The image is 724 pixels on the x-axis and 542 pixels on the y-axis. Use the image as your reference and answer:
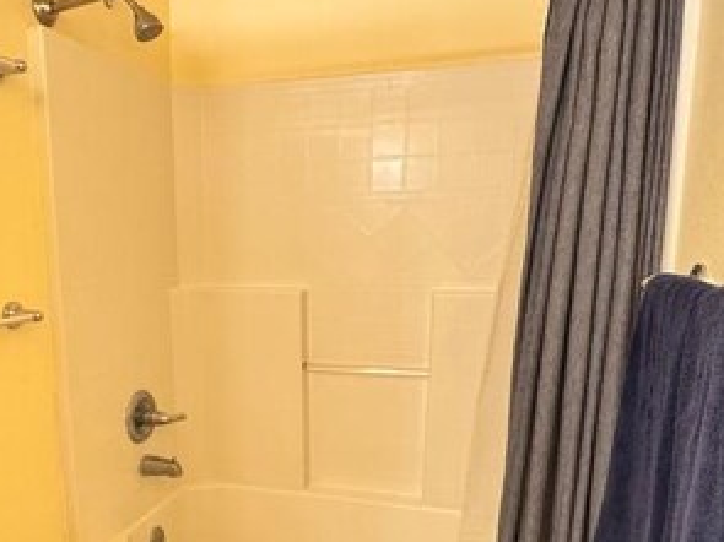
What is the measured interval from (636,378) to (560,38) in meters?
0.68

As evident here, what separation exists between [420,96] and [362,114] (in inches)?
7.9

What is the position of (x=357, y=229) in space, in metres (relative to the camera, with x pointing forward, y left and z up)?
(2.29, 0.04, 0.13)

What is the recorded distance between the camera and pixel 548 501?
1.33 m

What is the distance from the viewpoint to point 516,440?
134 cm

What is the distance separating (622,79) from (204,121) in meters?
1.51

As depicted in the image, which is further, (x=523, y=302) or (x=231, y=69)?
(x=231, y=69)

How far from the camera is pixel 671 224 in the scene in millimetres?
1330

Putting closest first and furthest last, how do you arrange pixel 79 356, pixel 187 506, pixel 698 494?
pixel 698 494
pixel 79 356
pixel 187 506

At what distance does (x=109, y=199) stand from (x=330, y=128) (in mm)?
819

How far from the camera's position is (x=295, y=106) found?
231 cm

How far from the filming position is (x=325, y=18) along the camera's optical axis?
7.62 ft

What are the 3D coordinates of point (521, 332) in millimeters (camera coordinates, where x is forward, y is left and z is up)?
(1351, -317, -137)

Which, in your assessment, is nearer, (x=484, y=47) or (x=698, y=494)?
(x=698, y=494)

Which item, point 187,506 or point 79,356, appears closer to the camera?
point 79,356

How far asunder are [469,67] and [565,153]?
3.08 feet

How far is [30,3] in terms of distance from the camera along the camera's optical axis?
1.58m

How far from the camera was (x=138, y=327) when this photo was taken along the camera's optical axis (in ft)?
6.63

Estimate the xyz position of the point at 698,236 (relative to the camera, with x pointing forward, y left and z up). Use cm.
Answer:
(121, -57, 5)

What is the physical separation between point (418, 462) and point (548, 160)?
1.29m

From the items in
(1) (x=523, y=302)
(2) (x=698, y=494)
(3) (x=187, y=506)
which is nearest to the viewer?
(2) (x=698, y=494)

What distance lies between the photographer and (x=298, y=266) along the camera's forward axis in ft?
7.67

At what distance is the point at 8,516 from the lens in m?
1.39
